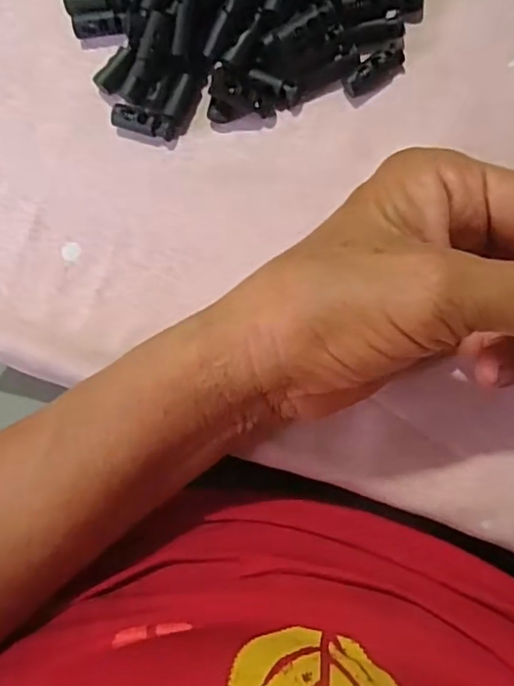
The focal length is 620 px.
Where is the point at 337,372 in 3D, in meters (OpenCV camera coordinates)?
(0.023, 0.009, 0.176)

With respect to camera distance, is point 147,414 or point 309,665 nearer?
point 309,665

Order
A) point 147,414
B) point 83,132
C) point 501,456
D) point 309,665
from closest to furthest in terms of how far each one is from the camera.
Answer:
1. point 309,665
2. point 147,414
3. point 501,456
4. point 83,132

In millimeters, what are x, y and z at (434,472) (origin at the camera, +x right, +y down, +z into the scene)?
(67, 49, 230)

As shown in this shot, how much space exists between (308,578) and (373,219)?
133 millimetres

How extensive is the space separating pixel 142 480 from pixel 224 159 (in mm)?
129

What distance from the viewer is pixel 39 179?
0.257 m

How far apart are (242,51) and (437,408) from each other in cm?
15.4

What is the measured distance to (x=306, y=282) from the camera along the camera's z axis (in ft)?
0.567

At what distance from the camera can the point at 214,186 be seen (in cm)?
24.8

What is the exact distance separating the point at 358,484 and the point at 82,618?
0.116 m

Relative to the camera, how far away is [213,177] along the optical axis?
248 mm

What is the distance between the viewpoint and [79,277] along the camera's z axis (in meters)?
0.254

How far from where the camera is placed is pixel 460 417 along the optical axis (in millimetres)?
230

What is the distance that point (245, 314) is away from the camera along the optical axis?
179 millimetres

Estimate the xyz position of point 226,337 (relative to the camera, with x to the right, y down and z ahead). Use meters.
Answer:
(-0.009, -0.002, 0.183)

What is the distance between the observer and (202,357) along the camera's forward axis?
0.614 ft

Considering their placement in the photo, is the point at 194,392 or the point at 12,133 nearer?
the point at 194,392

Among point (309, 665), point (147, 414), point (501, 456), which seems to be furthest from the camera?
point (501, 456)

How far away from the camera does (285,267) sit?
0.180m

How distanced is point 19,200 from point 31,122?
0.032 meters

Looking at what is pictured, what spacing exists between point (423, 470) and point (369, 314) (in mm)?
93

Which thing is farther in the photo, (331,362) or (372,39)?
(372,39)
